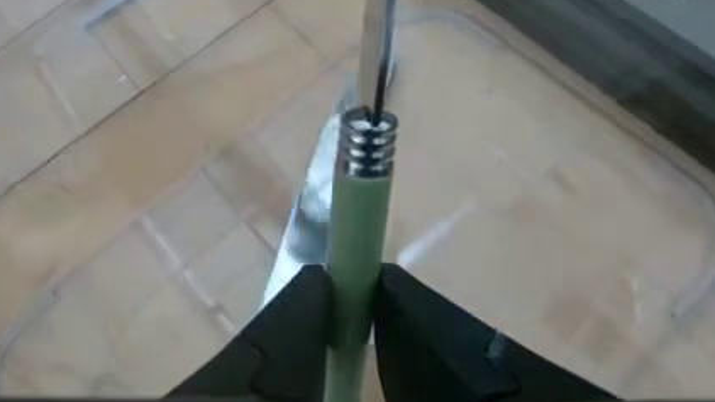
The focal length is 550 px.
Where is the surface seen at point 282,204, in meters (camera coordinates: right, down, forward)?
(-0.027, 0.001, 0.191)

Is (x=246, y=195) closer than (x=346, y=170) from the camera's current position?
No

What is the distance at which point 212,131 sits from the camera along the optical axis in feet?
0.673

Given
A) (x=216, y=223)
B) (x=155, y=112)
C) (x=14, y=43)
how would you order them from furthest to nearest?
(x=14, y=43)
(x=155, y=112)
(x=216, y=223)

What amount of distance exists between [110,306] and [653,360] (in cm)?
16.8

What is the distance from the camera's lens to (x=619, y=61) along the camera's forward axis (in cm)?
18.7

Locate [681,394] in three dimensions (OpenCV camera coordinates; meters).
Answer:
(0.087, 0.052, 0.159)

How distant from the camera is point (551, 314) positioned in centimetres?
16.9

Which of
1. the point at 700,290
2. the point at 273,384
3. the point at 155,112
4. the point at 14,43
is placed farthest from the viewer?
the point at 14,43

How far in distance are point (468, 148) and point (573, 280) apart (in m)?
0.054

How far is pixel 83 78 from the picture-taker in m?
0.221

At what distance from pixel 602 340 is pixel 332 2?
0.515ft

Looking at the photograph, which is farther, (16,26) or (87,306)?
(16,26)

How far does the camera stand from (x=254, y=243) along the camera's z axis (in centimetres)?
18.6

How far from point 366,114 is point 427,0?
147 mm

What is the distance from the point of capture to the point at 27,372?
0.174 metres

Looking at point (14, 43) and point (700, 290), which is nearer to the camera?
point (700, 290)

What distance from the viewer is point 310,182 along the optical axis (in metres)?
0.192

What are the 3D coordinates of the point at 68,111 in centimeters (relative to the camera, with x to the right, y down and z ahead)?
(-12.1, -3.8, 21.6)

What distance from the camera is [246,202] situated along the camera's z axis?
0.631ft

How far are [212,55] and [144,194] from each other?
65 mm

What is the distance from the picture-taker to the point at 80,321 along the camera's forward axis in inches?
7.09

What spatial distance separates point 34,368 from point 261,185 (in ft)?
0.326
